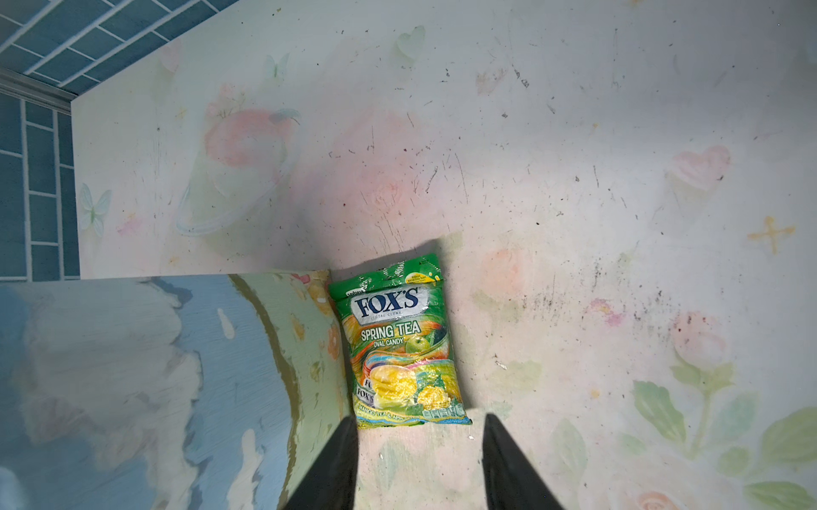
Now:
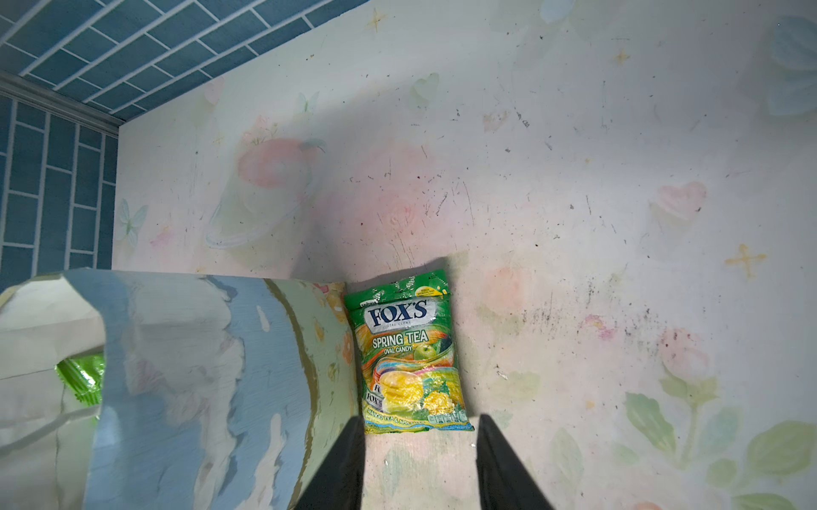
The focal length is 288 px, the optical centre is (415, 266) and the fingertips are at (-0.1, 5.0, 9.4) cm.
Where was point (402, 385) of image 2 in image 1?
[394, 380]
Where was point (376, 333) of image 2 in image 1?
[365, 325]
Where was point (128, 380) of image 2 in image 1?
[29, 427]
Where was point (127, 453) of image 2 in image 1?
out of view
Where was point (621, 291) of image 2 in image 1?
[631, 272]
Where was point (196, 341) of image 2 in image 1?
[132, 364]
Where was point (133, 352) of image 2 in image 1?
[34, 391]
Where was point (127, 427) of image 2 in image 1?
[34, 486]
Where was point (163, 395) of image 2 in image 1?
[87, 437]
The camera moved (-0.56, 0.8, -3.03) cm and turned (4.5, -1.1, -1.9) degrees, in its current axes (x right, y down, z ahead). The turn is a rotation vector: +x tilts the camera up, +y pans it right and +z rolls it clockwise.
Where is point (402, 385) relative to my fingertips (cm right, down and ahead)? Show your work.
Same point in image 1: (394, 380)
Lens distortion: small
Without the rotation = (394, 380) rotated by (-4.5, 1.1, 1.9) degrees = (395, 406)
Parallax in y = 406 − 385 = 21 px
Pixels from centre = 406 − 266 = 140 px
Depth = (focal length × move down − pixels from centre × move ahead) / parallax = (288 × 0.8 − 140 × (-3.03)) / 21 = (230.4 − (-424.2)) / 21 = 654.6 / 21 = 31.2 cm
Right of the camera ≈ -1.4 cm
Down from the camera ≈ 12.0 cm
Offset = (right, down, depth) − fingertips = (-1.4, 12.0, 31.2) − (-0.1, 5.0, 9.4) = (-1.3, 7.0, 21.8) cm
Would the fingertips close on that exact spot? no
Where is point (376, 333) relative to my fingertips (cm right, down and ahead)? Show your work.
Same point in image 1: (365, 325)
Lens distortion: small
Without the rotation = (365, 325) rotated by (-4.5, 1.1, 1.9) degrees = (367, 347)
Parallax in y = 347 − 333 = 14 px
Pixels from centre = 347 − 266 = 81 px
Depth = (focal length × move down − pixels from centre × move ahead) / parallax = (288 × 0.8 − 81 × (-3.03)) / 14 = (230.4 − (-245.43)) / 14 = 475.83 / 14 = 34.0 cm
Right of the camera ≈ -4.5 cm
Down from the camera ≈ 7.4 cm
Offset = (right, down, depth) − fingertips = (-4.5, 7.4, 34.0) − (-0.1, 5.0, 9.4) = (-4.4, 2.4, 24.6) cm
Would the fingertips close on that exact spot? no
